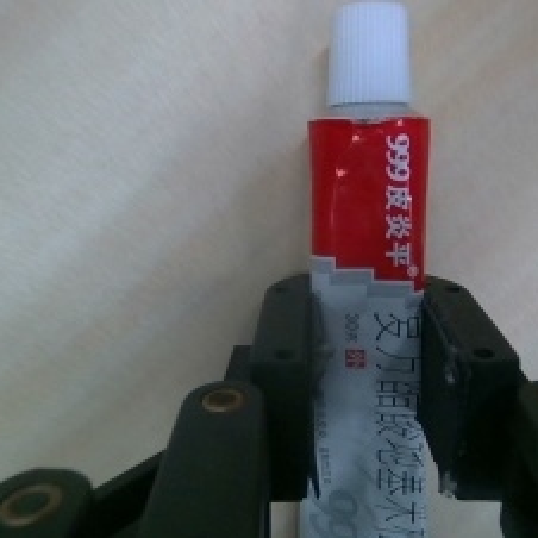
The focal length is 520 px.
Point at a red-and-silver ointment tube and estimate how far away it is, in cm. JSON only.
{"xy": [365, 517], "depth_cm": 9.6}
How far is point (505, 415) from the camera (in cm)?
7.6
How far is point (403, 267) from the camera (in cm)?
8.6
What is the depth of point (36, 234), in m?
0.10
